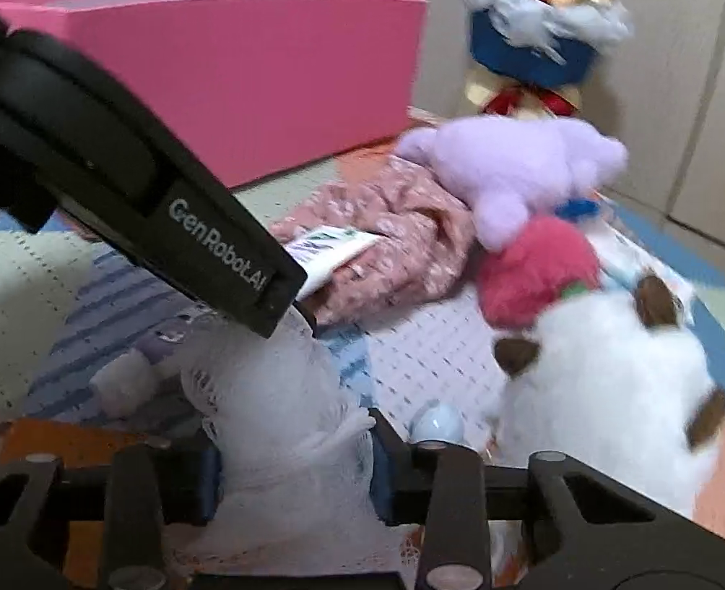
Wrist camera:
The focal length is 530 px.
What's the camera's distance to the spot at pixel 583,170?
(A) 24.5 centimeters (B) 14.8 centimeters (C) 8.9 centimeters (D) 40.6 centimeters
(A) 24.5 centimeters
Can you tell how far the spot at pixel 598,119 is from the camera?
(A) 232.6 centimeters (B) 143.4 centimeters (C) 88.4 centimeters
(C) 88.4 centimeters
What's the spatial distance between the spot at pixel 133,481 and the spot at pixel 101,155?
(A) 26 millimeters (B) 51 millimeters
(B) 51 millimeters
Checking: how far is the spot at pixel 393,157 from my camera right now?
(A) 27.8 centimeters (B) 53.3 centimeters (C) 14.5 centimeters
(A) 27.8 centimeters
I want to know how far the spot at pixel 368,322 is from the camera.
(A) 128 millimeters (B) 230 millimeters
(B) 230 millimeters
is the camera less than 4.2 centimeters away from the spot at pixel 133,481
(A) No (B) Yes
(A) No
